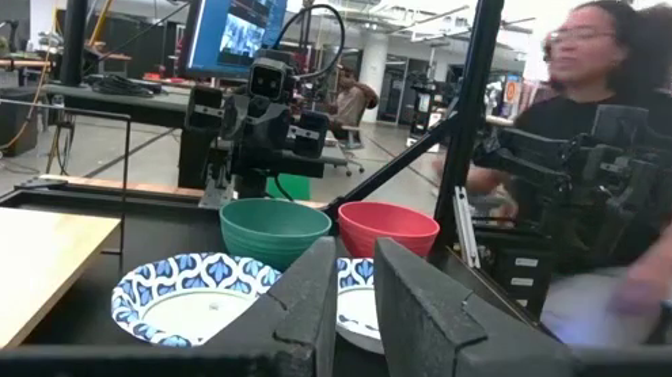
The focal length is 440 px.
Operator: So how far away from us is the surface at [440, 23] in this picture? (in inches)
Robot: Roughly 189.5 inches.
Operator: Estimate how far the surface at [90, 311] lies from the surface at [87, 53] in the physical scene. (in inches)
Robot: Roughly 39.1 inches in a straight line.
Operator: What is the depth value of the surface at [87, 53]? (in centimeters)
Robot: 117.0 centimeters or so.
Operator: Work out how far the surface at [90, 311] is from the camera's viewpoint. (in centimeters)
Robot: I'd say 42.9 centimeters.
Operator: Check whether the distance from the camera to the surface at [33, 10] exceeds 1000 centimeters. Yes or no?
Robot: no
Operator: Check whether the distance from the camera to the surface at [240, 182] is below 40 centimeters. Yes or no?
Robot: no
